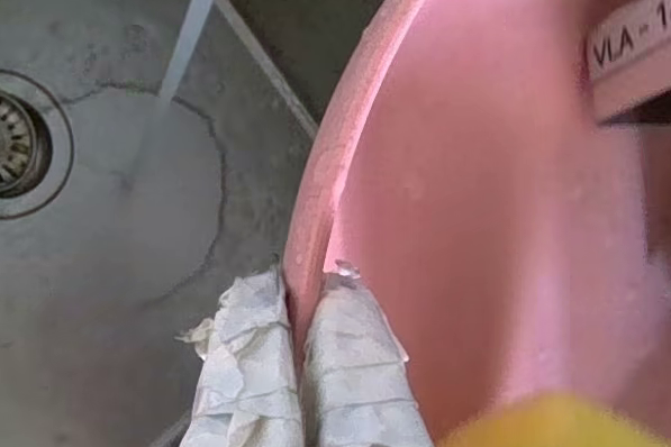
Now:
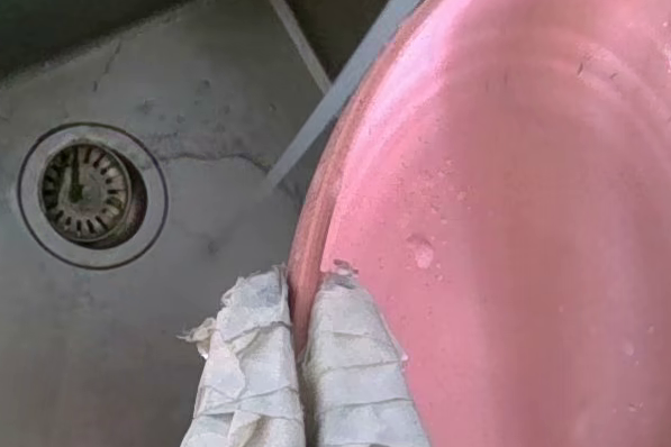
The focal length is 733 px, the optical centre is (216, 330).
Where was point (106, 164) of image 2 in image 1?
[5, 110]
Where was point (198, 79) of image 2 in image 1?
[88, 9]
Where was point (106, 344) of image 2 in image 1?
[28, 291]
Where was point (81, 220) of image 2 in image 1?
out of view
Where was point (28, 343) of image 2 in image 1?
out of view
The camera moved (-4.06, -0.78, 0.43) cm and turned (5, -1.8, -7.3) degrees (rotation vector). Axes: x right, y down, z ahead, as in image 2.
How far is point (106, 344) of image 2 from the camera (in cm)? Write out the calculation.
Same point in image 1: (28, 291)
Lens distortion: small
Without the rotation = (28, 291) rotated by (-5, 1.8, 7.3) degrees = (55, 333)
Parallax in x = 55 - 106 = -51 px
Pixels from centre = 55 - 216 = -161 px
Depth = (focal length × move right - pixels from centre × move ahead) / parallax = (733 × (-4.06) - (-161) × 0.43) / (-51) = (-2975.98 - (-69.23)) / (-51) = -2906.75 / (-51) = 57.0 cm
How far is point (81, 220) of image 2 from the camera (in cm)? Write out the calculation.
Same point in image 1: out of view, so can't triangulate
Depth ≈ 57.9 cm
